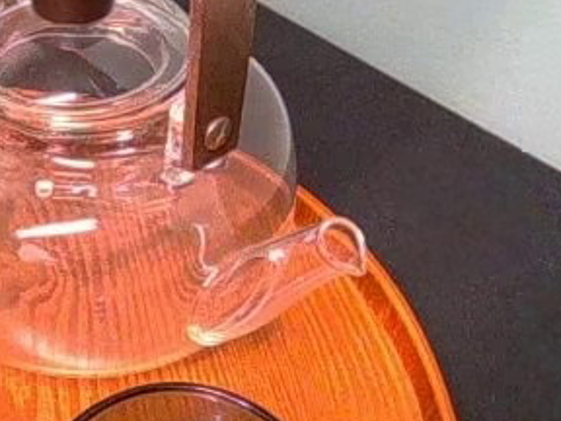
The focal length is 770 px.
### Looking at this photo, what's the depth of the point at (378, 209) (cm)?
around 33.8 centimeters

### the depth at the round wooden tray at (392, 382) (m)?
around 0.266 meters

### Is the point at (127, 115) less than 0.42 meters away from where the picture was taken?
yes

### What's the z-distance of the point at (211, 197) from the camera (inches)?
around 8.7 inches

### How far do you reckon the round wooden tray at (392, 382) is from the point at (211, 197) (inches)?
around 3.8 inches

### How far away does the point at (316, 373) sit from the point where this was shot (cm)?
around 26.6 centimeters

